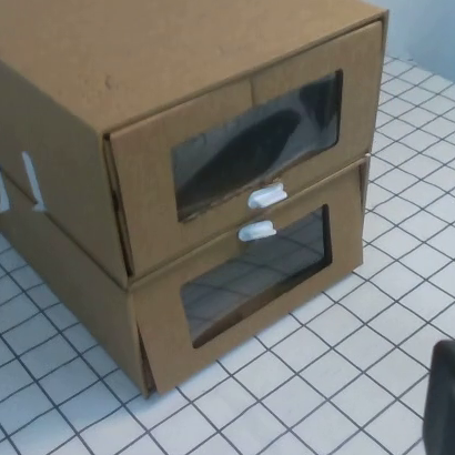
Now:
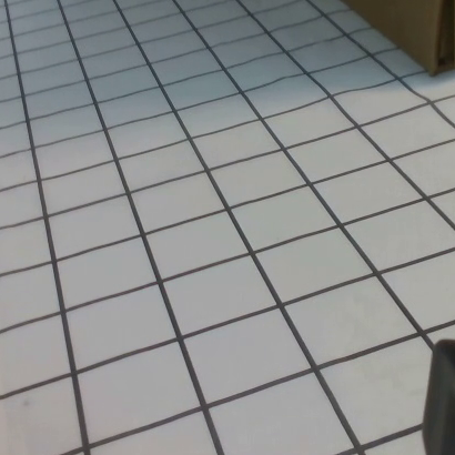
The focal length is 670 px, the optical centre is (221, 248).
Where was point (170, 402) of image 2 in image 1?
out of view
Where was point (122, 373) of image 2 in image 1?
out of view
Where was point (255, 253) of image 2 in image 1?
out of view
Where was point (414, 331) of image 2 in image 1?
out of view
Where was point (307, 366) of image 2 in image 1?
out of view
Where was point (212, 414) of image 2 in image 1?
out of view
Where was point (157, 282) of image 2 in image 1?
out of view
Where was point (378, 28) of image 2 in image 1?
[103, 348]
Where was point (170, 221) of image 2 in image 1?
out of view
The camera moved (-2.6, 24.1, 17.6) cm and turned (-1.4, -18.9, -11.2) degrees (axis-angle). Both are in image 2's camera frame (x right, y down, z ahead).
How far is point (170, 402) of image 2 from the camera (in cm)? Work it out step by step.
Match in image 1: out of view, so can't triangulate
Estimated depth ≈ 27.7 cm
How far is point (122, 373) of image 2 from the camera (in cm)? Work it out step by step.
Match in image 1: out of view, so can't triangulate
Estimated depth ≈ 29.1 cm
